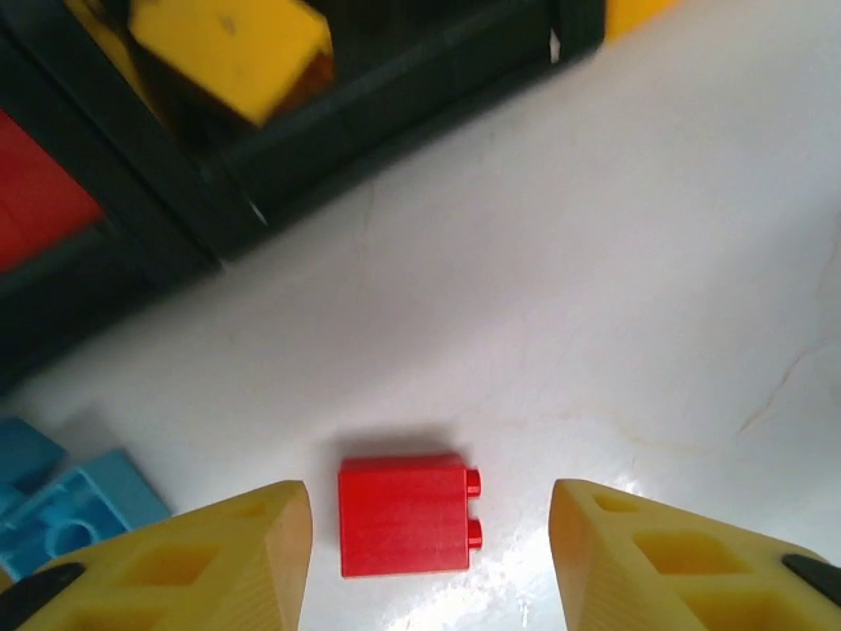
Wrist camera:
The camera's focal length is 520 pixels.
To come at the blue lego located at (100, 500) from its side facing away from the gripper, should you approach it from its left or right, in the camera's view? left
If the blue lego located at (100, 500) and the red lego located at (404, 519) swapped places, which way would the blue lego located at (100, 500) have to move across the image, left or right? right
